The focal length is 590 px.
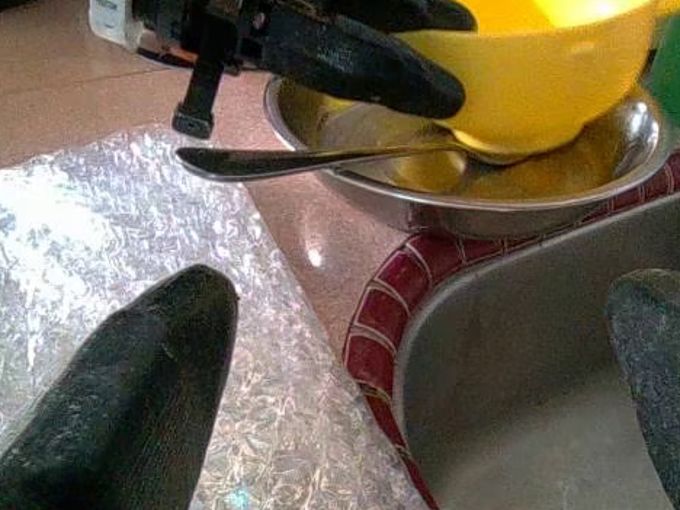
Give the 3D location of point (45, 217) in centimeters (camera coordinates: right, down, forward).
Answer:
(-10.1, -1.3, 21.0)

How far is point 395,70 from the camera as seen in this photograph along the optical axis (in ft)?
0.594

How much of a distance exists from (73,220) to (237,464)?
119mm

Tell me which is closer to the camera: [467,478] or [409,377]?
[409,377]

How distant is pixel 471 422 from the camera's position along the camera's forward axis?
0.293 meters

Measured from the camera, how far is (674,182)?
10.42 inches

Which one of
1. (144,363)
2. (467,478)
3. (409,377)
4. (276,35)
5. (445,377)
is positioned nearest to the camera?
(144,363)

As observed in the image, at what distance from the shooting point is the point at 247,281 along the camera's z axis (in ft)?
0.588

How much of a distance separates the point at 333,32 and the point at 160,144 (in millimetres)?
98

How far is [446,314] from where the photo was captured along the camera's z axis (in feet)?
0.757

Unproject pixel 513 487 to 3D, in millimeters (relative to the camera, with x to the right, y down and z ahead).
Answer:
(93, 125, 308)

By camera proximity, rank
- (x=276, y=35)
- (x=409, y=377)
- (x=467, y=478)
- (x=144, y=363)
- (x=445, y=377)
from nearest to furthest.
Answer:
1. (x=144, y=363)
2. (x=276, y=35)
3. (x=409, y=377)
4. (x=445, y=377)
5. (x=467, y=478)

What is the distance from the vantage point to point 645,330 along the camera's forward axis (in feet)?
0.270

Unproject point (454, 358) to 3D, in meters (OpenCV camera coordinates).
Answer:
(0.049, 0.044, 0.249)

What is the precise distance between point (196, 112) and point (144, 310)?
107 millimetres

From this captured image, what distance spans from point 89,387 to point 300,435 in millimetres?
76

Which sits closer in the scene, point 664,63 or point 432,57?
point 432,57

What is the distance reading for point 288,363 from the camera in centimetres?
15.3

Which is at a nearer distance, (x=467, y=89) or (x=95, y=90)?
(x=467, y=89)

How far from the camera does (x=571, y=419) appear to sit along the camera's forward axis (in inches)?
12.81

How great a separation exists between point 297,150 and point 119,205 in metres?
0.065

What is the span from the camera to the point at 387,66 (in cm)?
18.0

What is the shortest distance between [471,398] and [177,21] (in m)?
0.207
